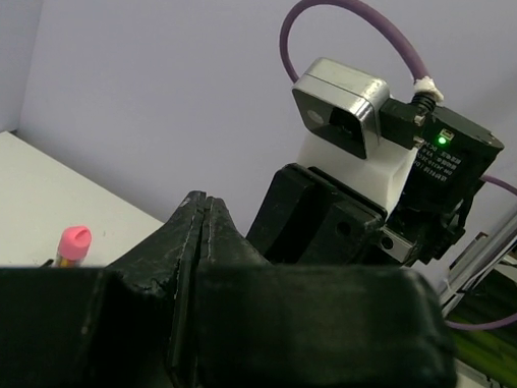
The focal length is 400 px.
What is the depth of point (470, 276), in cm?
71.5
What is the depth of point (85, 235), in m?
0.57
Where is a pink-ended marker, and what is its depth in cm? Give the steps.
Location: (76, 237)
Opposite edges: (59, 243), (87, 252)
Apparent size = sqrt((87 - 59)**2 + (252 - 243)**2) = 29 px
Real size ~ 4.1 cm
Depth = focal length * real size / apparent size = 400 * 4.1 / 29 = 56.6 cm
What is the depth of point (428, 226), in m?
0.27
